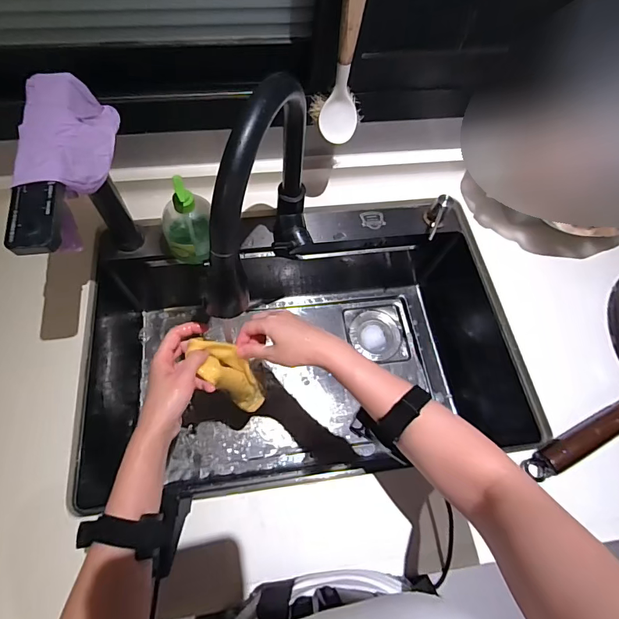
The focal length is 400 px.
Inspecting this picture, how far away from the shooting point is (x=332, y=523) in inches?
20.83

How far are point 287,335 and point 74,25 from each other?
0.506 m

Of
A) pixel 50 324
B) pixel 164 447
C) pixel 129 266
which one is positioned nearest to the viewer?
pixel 164 447

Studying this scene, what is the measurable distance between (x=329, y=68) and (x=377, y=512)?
0.589 m

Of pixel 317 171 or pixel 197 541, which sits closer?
pixel 197 541

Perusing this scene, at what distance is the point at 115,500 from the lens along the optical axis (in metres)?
0.399

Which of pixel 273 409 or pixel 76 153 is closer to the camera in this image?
pixel 76 153

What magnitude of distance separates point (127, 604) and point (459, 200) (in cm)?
74.0

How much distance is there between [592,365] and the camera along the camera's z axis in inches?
27.53

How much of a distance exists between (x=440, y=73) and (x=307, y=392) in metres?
0.628

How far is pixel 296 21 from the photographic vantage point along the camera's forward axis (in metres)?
0.480

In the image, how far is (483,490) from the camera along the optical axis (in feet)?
1.277

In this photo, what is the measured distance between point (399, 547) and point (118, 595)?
0.323 m

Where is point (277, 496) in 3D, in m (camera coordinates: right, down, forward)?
(-0.042, 0.230, 0.528)

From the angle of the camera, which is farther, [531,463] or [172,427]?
[531,463]

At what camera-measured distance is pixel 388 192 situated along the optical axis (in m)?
0.734

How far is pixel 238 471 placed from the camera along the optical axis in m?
0.747

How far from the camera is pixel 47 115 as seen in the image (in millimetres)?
370

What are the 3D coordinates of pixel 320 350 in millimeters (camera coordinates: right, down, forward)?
(12, 46, 478)

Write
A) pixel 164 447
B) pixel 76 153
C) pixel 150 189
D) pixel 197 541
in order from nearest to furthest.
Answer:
pixel 76 153 → pixel 164 447 → pixel 197 541 → pixel 150 189

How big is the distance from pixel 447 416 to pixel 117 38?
2.117 feet

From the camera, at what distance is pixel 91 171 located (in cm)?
39.4

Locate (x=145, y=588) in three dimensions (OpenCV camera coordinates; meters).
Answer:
(-0.150, 0.250, 0.387)
